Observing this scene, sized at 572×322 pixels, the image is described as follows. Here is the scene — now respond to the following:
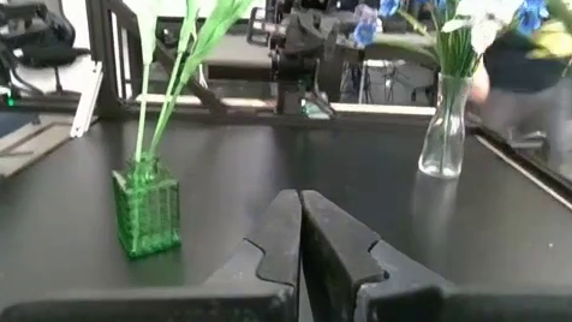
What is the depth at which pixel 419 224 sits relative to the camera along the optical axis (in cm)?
45.7

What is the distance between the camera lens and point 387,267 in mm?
66

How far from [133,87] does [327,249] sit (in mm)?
797

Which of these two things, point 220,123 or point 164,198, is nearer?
point 164,198

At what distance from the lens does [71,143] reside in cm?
61.9

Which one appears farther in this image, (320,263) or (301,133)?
(301,133)

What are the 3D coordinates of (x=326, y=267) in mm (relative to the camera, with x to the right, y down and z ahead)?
(8, 21, 77)

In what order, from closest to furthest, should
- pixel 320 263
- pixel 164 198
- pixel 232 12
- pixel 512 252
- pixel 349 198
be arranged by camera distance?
pixel 320 263 < pixel 232 12 < pixel 164 198 < pixel 512 252 < pixel 349 198

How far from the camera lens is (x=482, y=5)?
0.591 feet

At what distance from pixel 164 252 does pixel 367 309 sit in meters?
0.353

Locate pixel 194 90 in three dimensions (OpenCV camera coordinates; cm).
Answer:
(-17.7, -13.6, 73.6)

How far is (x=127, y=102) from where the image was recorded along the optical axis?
77.4cm

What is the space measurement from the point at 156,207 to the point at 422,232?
11.25 inches

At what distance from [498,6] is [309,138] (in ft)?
1.743

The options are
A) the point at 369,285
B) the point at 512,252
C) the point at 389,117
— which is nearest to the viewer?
the point at 369,285

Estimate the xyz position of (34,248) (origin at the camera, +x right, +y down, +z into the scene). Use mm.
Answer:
(-245, 85, 369)

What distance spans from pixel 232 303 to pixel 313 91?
763 mm

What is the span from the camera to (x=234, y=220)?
0.440 meters

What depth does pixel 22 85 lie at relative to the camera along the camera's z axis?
2.509ft

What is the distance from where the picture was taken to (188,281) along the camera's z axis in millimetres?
344

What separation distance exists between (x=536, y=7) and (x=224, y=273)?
1.746ft

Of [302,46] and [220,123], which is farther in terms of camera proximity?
[220,123]

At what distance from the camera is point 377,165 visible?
23.85 inches
